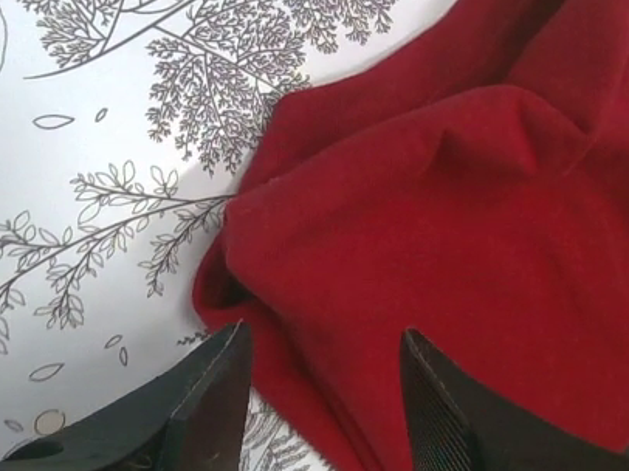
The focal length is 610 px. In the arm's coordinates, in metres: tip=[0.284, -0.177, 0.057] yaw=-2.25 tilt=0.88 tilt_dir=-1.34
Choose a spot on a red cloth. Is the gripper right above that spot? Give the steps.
Red cloth: pixel (583, 214)
Going straight down, the gripper lands at: (280, 321)
Gap right in the picture ~ 0.118 m
Gap up in the picture ~ 0.021 m
Picture right, in the arm's axes = (cos(yaw), sin(yaw)) = (cos(-2.25), sin(-2.25)) = (-0.628, -0.778)
Picture up, in the arm's axes = (-sin(yaw), cos(yaw)) = (0.778, -0.628)
Move = gap right * picture right + gap up * picture up = 0.118 * (-0.628, -0.778) + 0.021 * (0.778, -0.628) = (-0.058, -0.105) m
Goal = tip + move = (0.284, -0.177) + (-0.058, -0.105) = (0.226, -0.282) m
Distance to move = sqrt((-0.058)**2 + (-0.105)**2) = 0.120 m
Lined up (within 0.02 m)? 0.120 >= 0.02, so no
